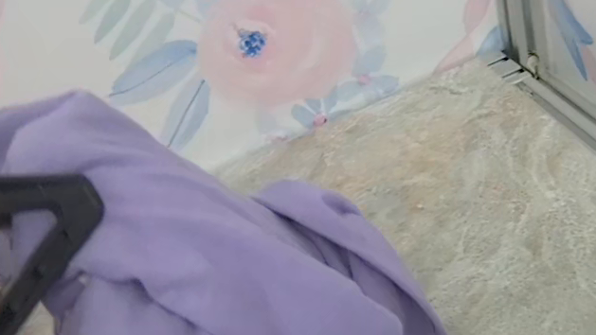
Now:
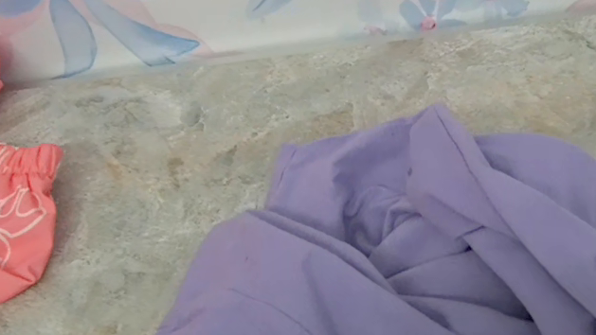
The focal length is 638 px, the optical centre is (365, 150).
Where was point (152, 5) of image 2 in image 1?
hidden
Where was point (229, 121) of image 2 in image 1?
hidden
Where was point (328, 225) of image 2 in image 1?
hidden
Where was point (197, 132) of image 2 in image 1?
hidden
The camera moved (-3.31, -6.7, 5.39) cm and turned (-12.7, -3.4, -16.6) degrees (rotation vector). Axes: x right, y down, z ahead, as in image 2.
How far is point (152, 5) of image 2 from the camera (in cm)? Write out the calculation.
Match in image 1: hidden, so can't triangulate
Depth ≈ 52.2 cm
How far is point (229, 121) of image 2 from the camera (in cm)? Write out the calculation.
Match in image 1: hidden, so can't triangulate
Depth ≈ 47.2 cm
